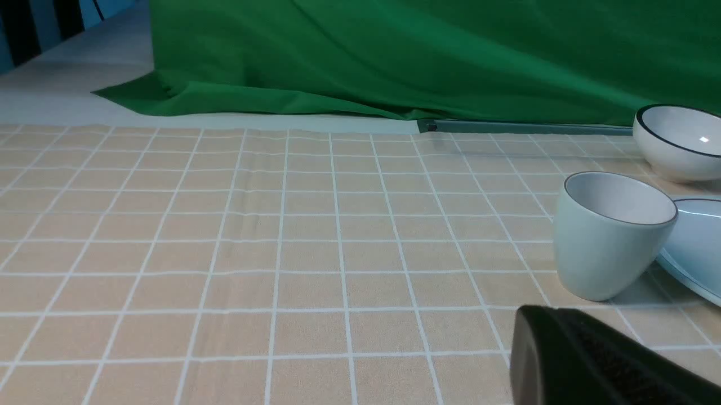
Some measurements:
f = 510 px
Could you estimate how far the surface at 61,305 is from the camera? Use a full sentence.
The surface at 61,305 appears at a camera distance of 0.323 m.
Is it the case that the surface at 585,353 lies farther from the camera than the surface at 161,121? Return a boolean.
false
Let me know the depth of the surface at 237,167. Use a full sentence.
The surface at 237,167 appears at a camera distance of 0.496 m.
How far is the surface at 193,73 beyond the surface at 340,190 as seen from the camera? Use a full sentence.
The depth gap between the surface at 340,190 and the farther surface at 193,73 is 0.143 m.
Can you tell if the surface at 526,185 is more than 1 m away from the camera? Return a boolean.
false
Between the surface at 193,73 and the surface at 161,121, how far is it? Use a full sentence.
The vector from the surface at 161,121 to the surface at 193,73 has a length of 0.079 m.
